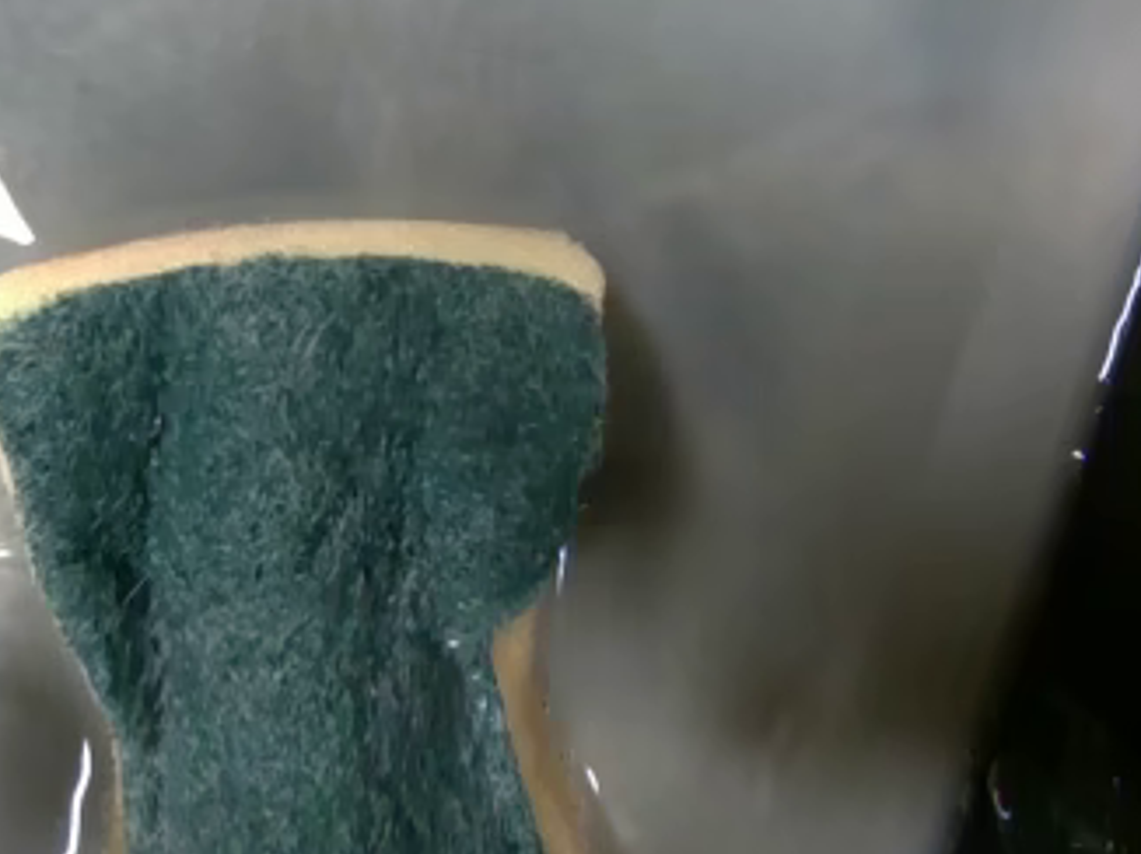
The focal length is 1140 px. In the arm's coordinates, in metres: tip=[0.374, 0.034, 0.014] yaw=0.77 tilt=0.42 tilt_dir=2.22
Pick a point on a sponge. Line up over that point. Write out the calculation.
Sponge: pixel (302, 593)
Going straight down, the gripper lands at: (428, 747)
Offset right in the picture ≈ -0.010 m
Offset up in the picture ≈ 0.015 m
Picture right, in the arm's axes = (cos(yaw), sin(yaw)) = (cos(0.77), sin(0.77)) = (0.718, 0.696)
Picture up, in the arm's axes = (-sin(yaw), cos(yaw)) = (-0.696, 0.718)
Move = offset right * picture right + offset up * picture up = -0.010 * (0.718, 0.696) + 0.015 * (-0.696, 0.718) = (-0.018, 0.004) m
Target = tip + move = (0.374, 0.034) + (-0.018, 0.004) = (0.356, 0.038) m
Length of the move = sqrt((-0.018)^2 + 0.004^2) = 0.018 m
Already lined up (within 0.02 m)? 0.018 < 0.02, so yes
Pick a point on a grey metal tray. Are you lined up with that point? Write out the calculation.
Grey metal tray: pixel (719, 134)
Going straight down, the gripper lands at: (428, 747)
Offset right in the picture ≈ 0.030 m
Offset up in the picture ≈ 0.056 m
Picture right, in the arm's axes = (cos(yaw), sin(yaw)) = (cos(0.77), sin(0.77)) = (0.718, 0.696)
Picture up, in the arm's axes = (-sin(yaw), cos(yaw)) = (-0.696, 0.718)
Move = offset right * picture right + offset up * picture up = 0.030 * (0.718, 0.696) + 0.056 * (-0.696, 0.718) = (-0.017, 0.061) m
Target = tip + move = (0.374, 0.034) + (-0.017, 0.061) = (0.357, 0.095) m
Length of the move = sqrt((-0.017)^2 + 0.061^2) = 0.063 m
Lined up (within 0.02 m)? 0.063 >= 0.02, so no
